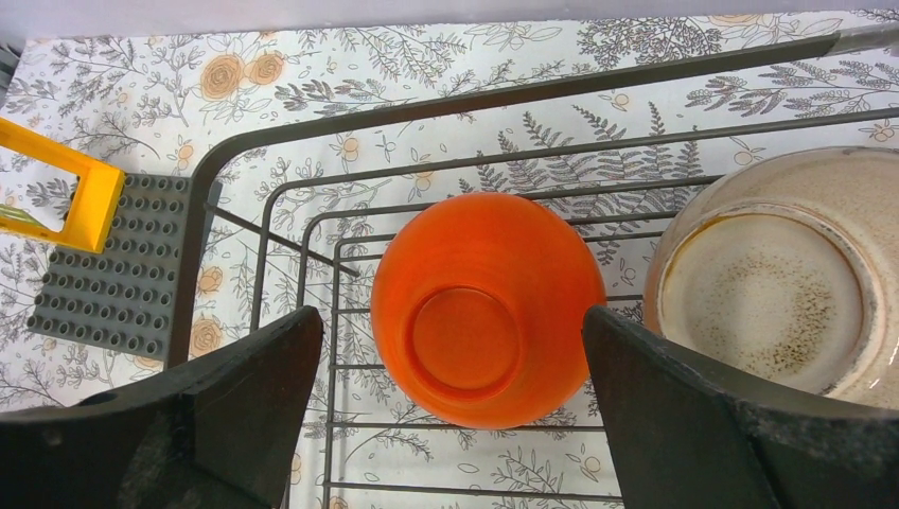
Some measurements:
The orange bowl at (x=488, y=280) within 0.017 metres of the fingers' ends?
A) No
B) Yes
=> A
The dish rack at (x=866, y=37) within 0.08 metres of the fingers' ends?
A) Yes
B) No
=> B
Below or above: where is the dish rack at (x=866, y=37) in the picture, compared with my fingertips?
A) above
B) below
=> A
